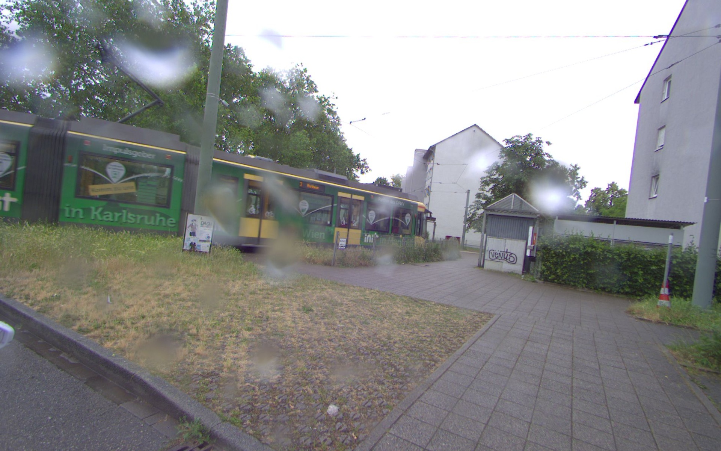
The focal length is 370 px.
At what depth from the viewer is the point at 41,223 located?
9.42 meters

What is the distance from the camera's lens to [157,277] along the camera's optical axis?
22.8 feet

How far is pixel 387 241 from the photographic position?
17870 millimetres

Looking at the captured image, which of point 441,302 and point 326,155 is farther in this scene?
point 326,155

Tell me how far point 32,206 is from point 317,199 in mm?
8699

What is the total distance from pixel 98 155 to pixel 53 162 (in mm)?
1059

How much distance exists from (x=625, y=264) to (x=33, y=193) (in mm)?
16955

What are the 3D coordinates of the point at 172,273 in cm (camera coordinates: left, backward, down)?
(379, -741, 72)

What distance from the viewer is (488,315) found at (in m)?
6.99

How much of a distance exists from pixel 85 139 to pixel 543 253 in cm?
1437

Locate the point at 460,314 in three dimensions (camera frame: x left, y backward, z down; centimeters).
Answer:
(-183, -691, 141)

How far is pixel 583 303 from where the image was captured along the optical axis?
371 inches

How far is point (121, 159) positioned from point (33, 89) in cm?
2330

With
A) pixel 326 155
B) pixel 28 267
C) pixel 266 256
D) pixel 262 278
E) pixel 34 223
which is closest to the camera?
pixel 28 267

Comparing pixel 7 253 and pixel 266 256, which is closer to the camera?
pixel 7 253

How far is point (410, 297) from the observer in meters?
7.97

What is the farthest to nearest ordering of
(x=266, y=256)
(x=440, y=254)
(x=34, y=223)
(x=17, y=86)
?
(x=17, y=86)
(x=440, y=254)
(x=266, y=256)
(x=34, y=223)

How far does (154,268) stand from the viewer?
758 cm

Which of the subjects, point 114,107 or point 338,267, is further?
point 114,107

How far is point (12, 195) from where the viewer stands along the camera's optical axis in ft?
31.9

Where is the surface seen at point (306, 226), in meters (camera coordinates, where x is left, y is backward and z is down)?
(2.18, -14.66, -0.37)

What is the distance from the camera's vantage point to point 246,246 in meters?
13.0

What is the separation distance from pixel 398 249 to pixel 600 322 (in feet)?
30.4
